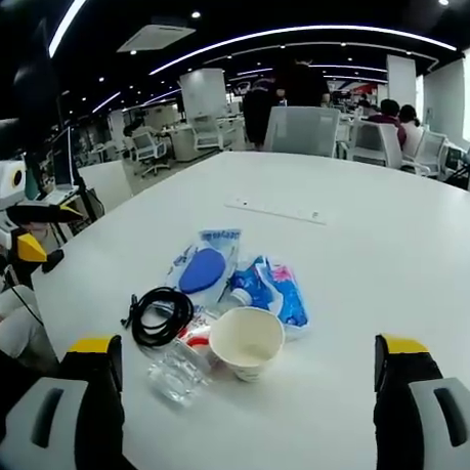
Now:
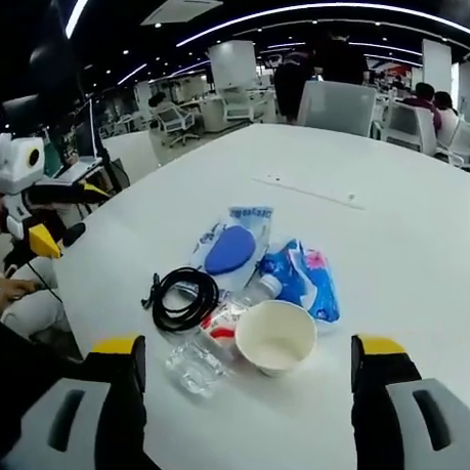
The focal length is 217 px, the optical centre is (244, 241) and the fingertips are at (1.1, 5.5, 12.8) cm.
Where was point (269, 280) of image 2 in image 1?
[240, 293]
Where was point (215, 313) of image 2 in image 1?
[191, 325]
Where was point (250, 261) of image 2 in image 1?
[221, 279]
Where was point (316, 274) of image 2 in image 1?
[283, 286]
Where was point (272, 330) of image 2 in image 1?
[243, 334]
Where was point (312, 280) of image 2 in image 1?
[279, 289]
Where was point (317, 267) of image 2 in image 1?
[284, 280]
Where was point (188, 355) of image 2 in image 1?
[167, 366]
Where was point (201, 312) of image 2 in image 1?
[177, 327]
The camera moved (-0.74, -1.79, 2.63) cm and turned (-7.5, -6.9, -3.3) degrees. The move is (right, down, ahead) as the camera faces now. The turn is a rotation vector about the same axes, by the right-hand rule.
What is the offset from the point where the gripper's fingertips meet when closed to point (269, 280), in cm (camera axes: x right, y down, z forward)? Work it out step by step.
In image 1: (240, 293)
Lens distortion: small
With the camera's turn undone = (240, 293) rotated by (7.5, 6.9, 3.3) degrees = (264, 264)
Parallax in y = 264 - 280 = -16 px
Pixels from centre = 264 - 241 = 23 px
Depth = (focal length × move down - pixels from centre × move ahead) / parallax = (217 × (-1.79) - 23 × 2.63) / (-16) = (-388.43 - 60.49) / (-16) = -448.92 / (-16) = 28.1 cm
Right of the camera ≈ 3.4 cm
Down from the camera ≈ 5.1 cm
From the fingertips = (right, down, depth) - fingertips = (3.4, 5.1, 28.1) - (1.1, 5.5, 12.8) = (2.3, -0.4, 15.3) cm
Between the fingers? no
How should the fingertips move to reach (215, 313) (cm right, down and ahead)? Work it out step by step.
In image 1: (191, 325)
Lens distortion: too large to triangulate
Depth by eye ≈ 24.6 cm
Right of the camera ≈ -3.4 cm
Down from the camera ≈ 8.6 cm
From the fingertips = (right, down, depth) - fingertips = (-3.4, 8.6, 24.6) - (1.1, 5.5, 12.8) = (-4.5, 3.1, 11.8) cm
Between the fingers? no
